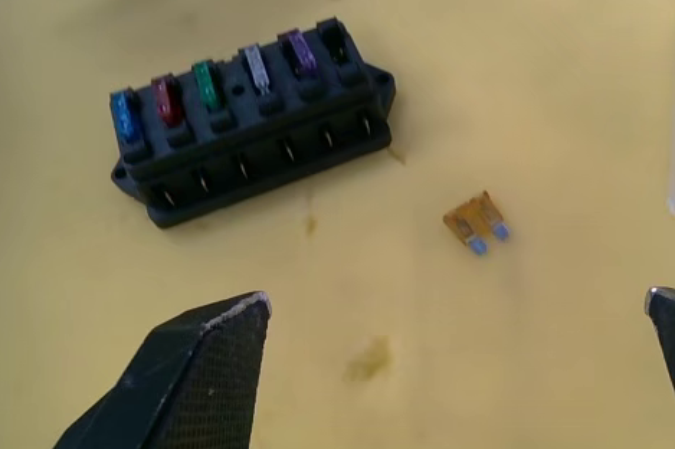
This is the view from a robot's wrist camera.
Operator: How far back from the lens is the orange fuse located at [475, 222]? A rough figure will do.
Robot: About 19 centimetres from the camera.
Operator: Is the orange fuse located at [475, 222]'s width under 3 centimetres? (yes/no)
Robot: Yes.
